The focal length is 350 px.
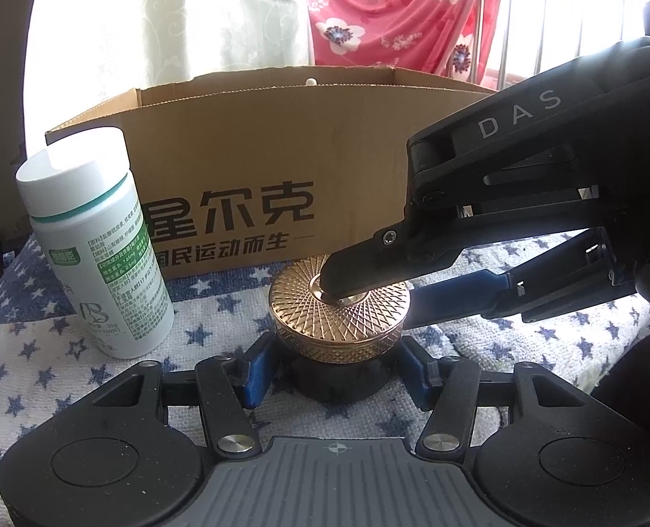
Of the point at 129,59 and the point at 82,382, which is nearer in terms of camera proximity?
the point at 82,382

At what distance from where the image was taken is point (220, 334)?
0.552 ft

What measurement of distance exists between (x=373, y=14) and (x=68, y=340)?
62.40 inches

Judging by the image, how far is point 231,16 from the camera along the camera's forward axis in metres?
0.85

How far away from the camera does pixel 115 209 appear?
112 millimetres

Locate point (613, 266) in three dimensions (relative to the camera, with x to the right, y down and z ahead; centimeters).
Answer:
(8.3, 0.1, 7.5)

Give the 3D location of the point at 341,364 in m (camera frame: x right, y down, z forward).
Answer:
(0.006, 0.035, 0.117)

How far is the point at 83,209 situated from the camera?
10.1cm

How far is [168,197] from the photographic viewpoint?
0.17m

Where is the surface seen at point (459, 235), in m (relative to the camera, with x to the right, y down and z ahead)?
(0.035, -0.007, 0.086)

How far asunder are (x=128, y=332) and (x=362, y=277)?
0.11 m

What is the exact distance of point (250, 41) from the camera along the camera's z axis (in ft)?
3.04

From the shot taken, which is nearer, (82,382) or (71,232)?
(71,232)

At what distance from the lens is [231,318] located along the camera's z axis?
17.7 cm

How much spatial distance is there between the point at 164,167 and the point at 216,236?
52 millimetres

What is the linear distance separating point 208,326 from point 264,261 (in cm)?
5.9

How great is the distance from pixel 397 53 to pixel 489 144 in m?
1.39

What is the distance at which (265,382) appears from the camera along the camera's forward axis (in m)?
0.12

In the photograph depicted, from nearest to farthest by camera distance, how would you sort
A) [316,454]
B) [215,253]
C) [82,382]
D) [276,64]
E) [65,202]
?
[316,454], [65,202], [82,382], [215,253], [276,64]

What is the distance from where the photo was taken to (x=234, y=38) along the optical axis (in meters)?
0.89

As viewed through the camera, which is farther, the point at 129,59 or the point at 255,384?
the point at 129,59

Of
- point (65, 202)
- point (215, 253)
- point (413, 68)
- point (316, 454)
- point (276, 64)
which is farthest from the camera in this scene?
point (413, 68)

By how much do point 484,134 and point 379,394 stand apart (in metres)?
0.11
